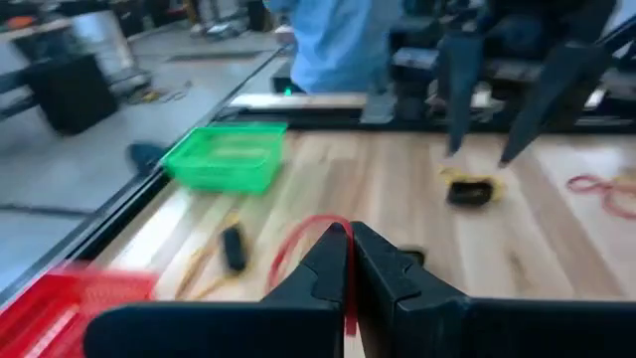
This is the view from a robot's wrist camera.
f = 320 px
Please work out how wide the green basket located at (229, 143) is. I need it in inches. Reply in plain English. The real-world width of the green basket located at (229, 143) is close to 6.3 in.
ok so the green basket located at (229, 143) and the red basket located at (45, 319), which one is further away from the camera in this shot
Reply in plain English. Of the pair the green basket located at (229, 143) and the red basket located at (45, 319), the one farther out is the green basket.
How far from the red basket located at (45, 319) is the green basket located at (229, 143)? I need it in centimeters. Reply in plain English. The segment joining the green basket located at (229, 143) and the red basket located at (45, 319) has a length of 31.9 cm.
